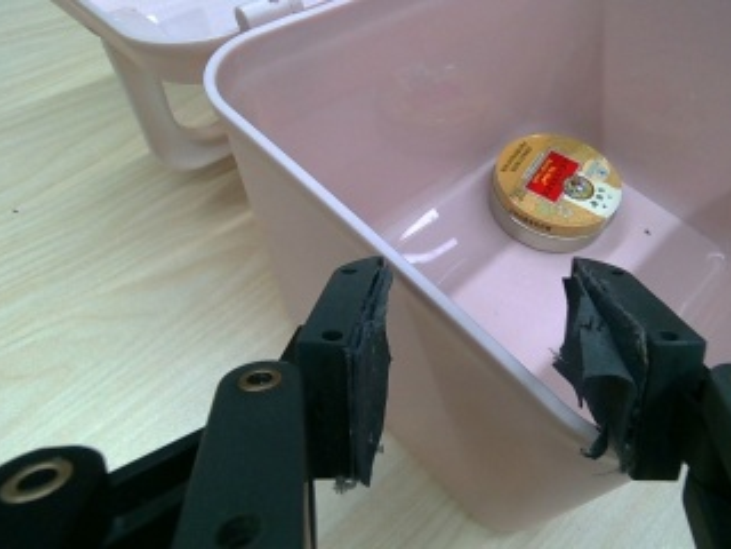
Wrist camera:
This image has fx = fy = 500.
### How wide must the gripper open to fit around the round gold tin at (556, 191)? No need to be exact. Don't use digits.
sixty-nine millimetres

### Can you tell how far the round gold tin at (556, 191) is from the camera? No need to be exact. Don't use digits.
two hundred sixty-three millimetres

